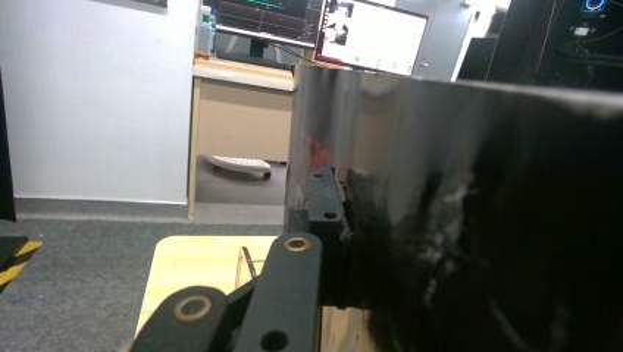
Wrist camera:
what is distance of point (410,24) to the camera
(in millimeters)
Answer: 1842 millimeters.
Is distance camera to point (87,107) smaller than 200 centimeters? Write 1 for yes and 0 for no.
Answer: 1
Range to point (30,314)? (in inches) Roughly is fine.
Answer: 38 inches.
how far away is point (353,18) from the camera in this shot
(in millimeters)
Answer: 1747 millimeters.
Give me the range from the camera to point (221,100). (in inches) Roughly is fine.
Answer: 56 inches.
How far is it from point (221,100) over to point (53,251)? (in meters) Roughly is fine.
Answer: 0.88 meters.
